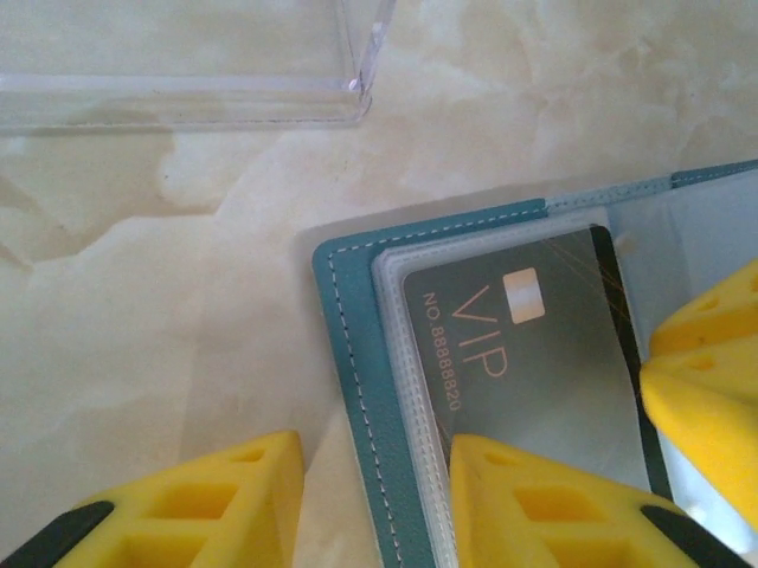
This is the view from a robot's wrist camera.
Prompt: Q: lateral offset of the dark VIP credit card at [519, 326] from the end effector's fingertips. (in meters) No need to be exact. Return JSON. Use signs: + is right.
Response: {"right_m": 0.03}

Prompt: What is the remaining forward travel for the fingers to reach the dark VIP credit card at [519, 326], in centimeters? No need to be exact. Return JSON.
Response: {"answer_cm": 2}

